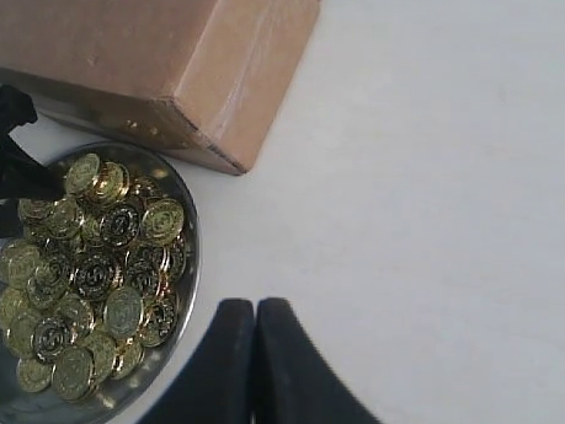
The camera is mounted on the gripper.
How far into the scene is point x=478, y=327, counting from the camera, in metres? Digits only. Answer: 0.331
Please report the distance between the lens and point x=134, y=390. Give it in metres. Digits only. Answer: 0.389
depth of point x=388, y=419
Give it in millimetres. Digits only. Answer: 332
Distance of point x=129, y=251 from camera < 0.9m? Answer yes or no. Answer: Yes
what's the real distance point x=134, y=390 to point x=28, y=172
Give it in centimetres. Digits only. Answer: 15.4
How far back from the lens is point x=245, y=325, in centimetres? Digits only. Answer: 10.4
